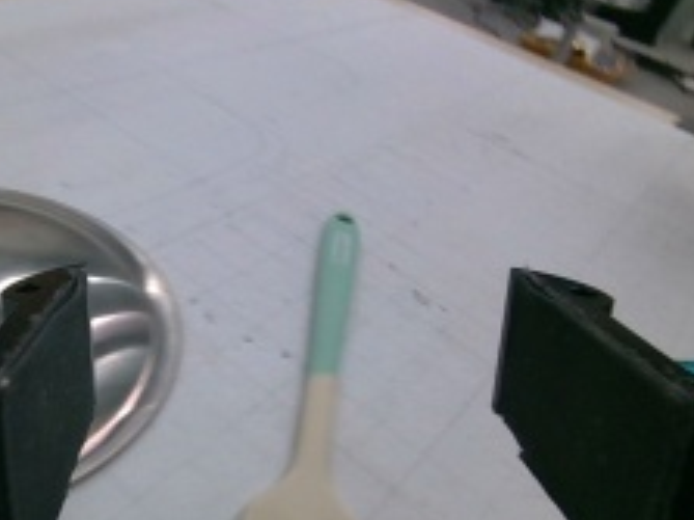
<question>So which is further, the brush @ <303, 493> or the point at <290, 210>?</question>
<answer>the point at <290, 210></answer>
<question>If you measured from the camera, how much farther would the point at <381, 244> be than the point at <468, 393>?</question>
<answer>6.3 cm</answer>
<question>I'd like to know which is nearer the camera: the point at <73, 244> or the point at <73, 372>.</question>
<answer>the point at <73, 372></answer>
